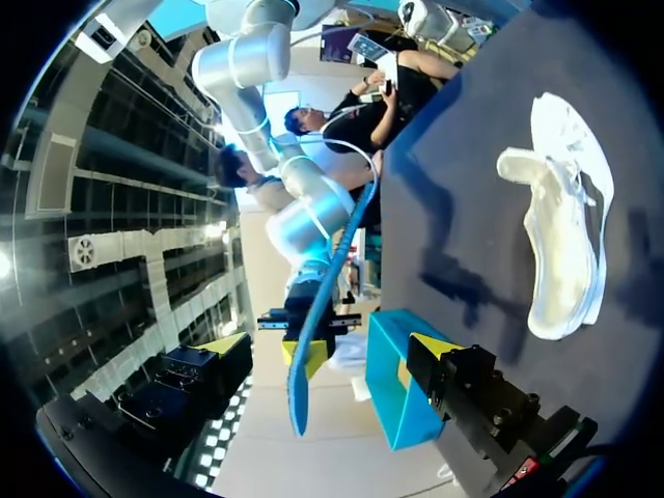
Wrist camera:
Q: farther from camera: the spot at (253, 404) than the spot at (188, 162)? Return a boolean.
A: False
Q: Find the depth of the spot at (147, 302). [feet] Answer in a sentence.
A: The spot at (147, 302) sits about 10.2ft away.
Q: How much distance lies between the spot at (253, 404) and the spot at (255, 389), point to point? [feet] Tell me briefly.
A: Approximately 0.9ft.
